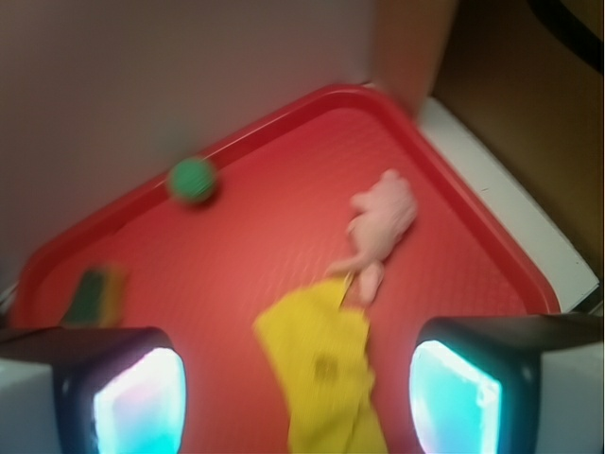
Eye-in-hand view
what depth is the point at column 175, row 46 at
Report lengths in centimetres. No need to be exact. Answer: I'd say 23 centimetres.
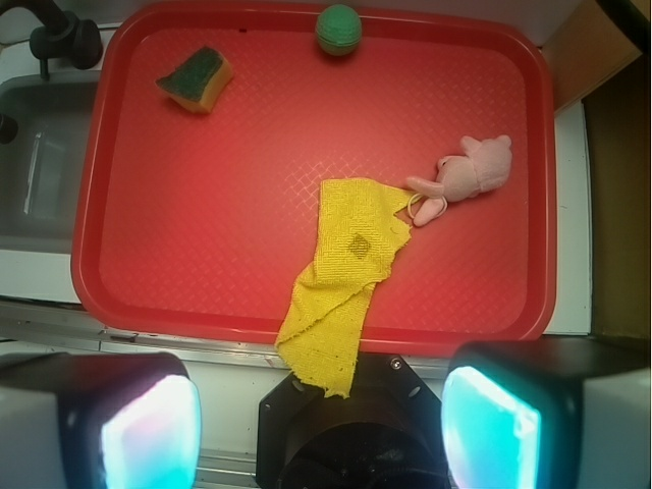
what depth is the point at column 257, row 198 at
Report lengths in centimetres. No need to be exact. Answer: I'd say 31 centimetres.
